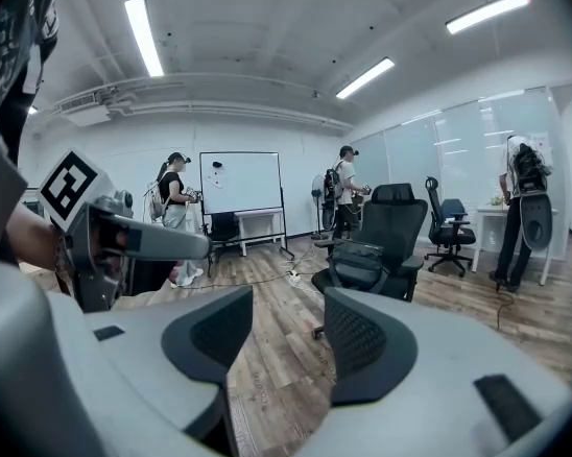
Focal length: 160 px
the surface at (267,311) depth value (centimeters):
138.7
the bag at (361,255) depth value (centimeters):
88.0
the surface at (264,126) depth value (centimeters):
322.7
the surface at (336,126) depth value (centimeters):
355.9
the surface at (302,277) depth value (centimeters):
198.1
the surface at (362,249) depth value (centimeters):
88.7
